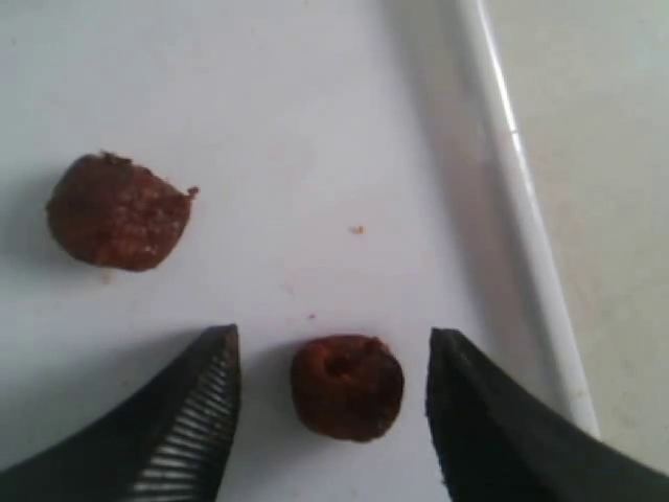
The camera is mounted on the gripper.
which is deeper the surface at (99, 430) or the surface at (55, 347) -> surface at (55, 347)
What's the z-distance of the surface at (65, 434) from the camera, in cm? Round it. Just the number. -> 12
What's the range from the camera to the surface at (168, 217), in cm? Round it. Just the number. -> 11
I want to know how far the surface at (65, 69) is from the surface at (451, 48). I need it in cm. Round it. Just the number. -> 9
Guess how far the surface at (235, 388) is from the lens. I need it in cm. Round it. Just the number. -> 11
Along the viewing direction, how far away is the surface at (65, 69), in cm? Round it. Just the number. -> 11
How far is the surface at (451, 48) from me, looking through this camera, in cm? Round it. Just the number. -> 12
